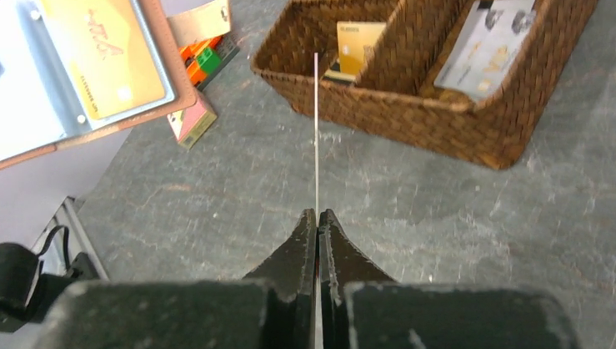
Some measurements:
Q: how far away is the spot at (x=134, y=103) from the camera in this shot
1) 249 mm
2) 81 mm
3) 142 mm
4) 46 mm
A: 1
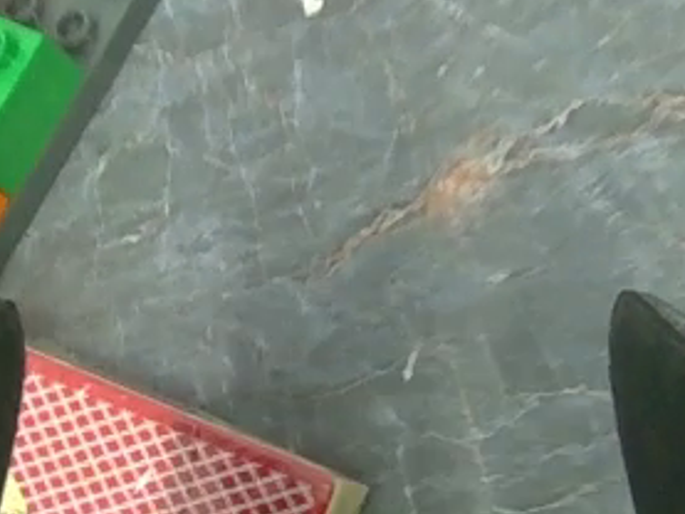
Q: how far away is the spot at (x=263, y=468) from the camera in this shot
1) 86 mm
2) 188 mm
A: 2
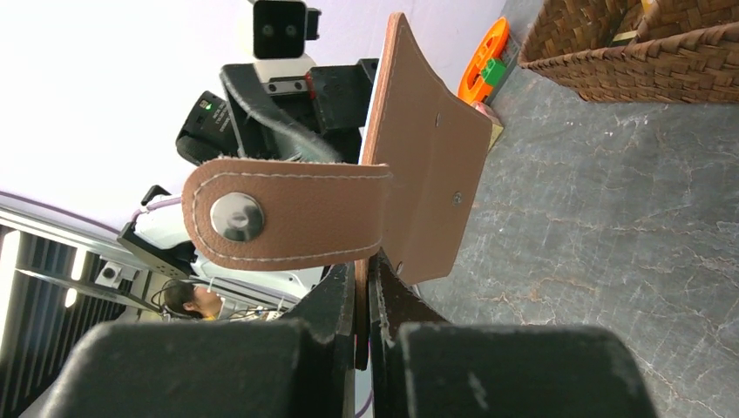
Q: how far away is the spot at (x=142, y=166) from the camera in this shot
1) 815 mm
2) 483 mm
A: 1
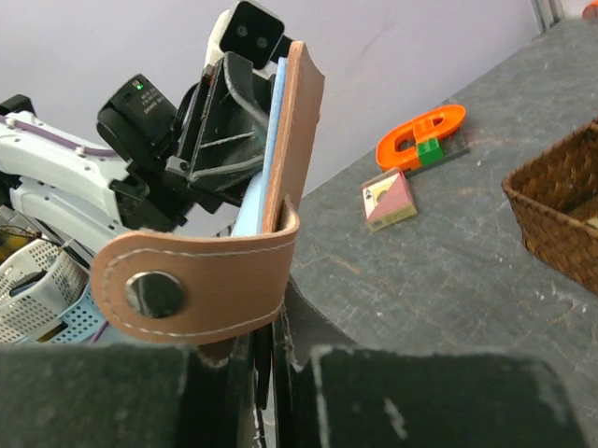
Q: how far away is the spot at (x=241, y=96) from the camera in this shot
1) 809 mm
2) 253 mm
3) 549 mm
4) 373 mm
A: 2
